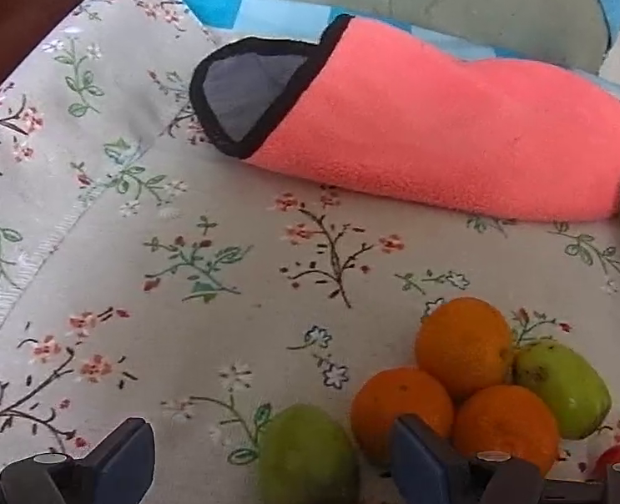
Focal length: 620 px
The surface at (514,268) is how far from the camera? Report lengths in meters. 0.247 meters
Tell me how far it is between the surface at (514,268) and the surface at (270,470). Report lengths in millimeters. 138 millimeters
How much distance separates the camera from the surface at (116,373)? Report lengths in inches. 7.7 inches
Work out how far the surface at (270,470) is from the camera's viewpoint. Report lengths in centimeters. 16.0 centimeters
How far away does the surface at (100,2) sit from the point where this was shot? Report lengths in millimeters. 288 millimeters
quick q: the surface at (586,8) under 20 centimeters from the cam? No
